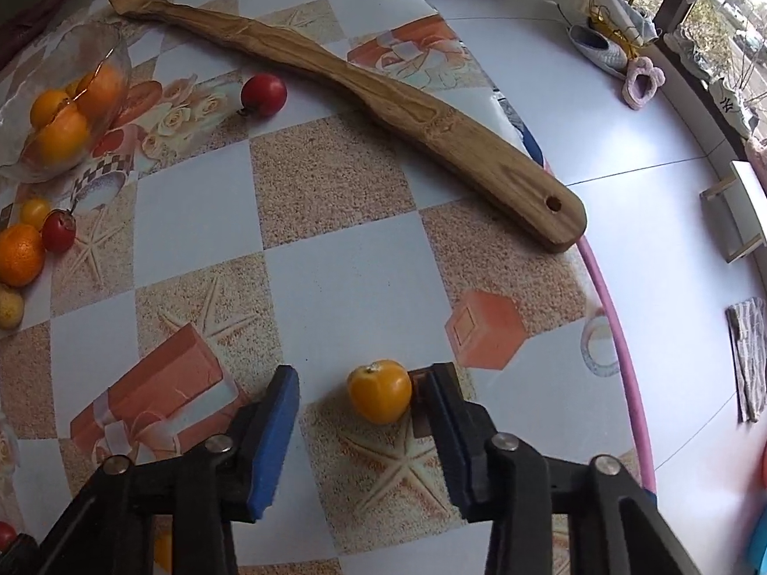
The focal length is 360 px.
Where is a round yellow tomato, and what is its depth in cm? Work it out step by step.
Location: (379, 391)
Opposite edges: (351, 403), (411, 383)
Apparent size = √((411 − 351)² + (403 − 383)²) = 63 px
True size ≈ 2.1 cm
Depth = focal length × true size ÷ apparent size = 360 × 2.1 ÷ 63 = 12.0 cm
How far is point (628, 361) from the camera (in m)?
0.119
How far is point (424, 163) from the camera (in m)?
0.150
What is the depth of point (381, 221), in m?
0.144
